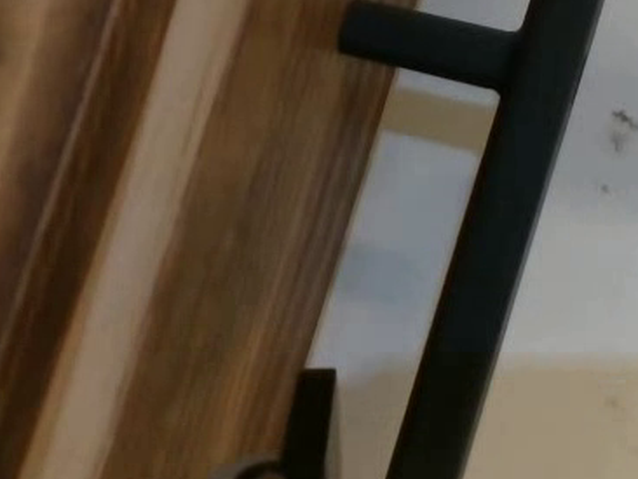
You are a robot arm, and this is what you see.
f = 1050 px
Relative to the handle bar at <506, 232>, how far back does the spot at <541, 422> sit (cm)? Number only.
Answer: 5.8
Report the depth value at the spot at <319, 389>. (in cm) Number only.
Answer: 16.1
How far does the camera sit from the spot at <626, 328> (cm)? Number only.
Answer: 28.6
